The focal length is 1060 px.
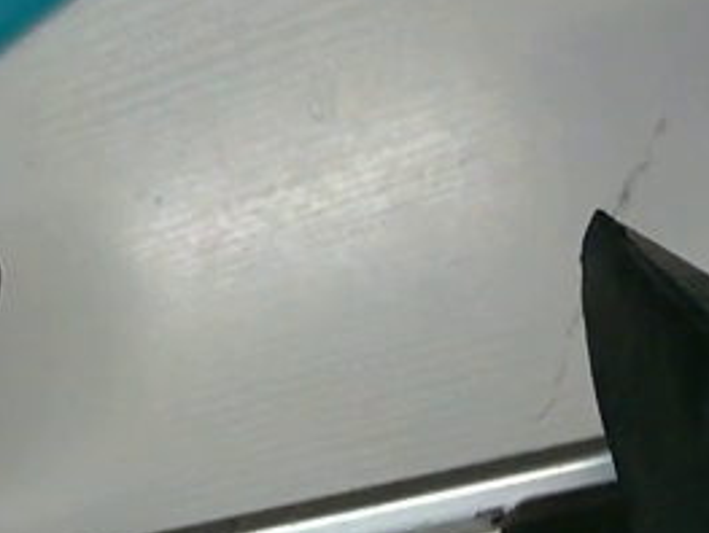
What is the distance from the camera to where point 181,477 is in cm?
37.1

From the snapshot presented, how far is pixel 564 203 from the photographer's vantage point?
0.295 metres

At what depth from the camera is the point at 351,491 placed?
35.5cm

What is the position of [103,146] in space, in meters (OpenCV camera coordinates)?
(-0.078, -0.037, 0.324)

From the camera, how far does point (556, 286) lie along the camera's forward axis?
1.006ft

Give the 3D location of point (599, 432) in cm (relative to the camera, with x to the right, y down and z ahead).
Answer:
(7.2, 4.8, 32.4)

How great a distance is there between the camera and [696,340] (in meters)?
0.105

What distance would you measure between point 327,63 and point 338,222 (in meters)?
0.048

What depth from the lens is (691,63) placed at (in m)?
0.270

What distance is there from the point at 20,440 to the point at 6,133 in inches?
4.55

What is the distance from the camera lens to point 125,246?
33.7cm

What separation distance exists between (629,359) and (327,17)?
183mm

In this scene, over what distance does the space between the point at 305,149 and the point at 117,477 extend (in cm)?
14.5

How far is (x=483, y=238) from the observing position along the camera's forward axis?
30.6 cm

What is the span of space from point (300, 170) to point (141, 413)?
10.9 centimetres

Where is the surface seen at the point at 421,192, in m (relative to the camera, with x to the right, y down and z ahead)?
(0.019, -0.022, 0.304)

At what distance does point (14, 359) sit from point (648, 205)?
21.7cm

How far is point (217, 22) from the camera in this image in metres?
0.297
